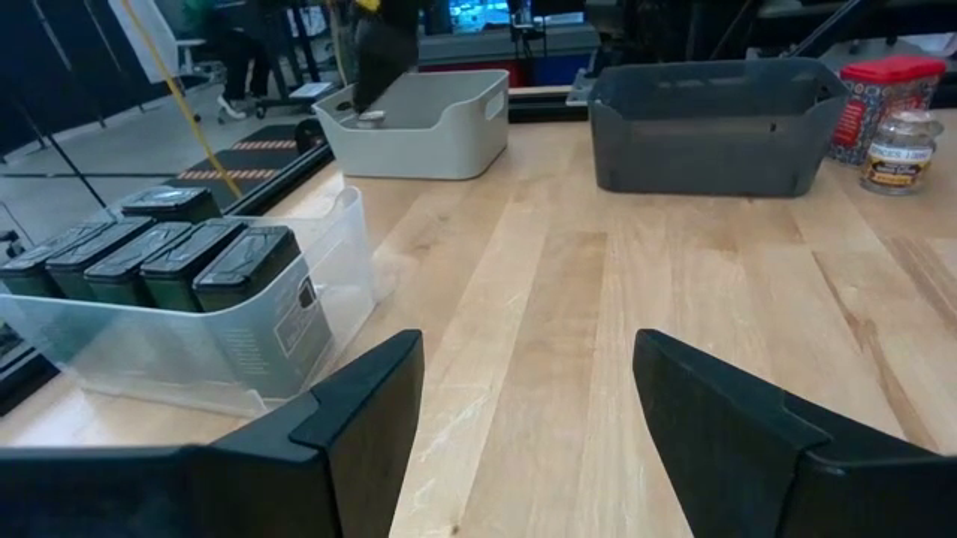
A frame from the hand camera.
Suppose you drive the end effector forward by 10 cm. Would you still come up short of the dark bin at (682, 142)? Reply YES or NO.
Answer: YES.
aligned with the white bin at (440, 139) within 3.2 cm? Reply YES or NO.
Answer: NO.
wrist view, how much up or down to line the jaws with the dark bin at (682, 142)? A rough figure will do.
Answer: 2 cm up.
How much reach is still needed along the approach axis to get level with the white bin at (440, 139)? A rough figure will do.
Answer: 40 cm.
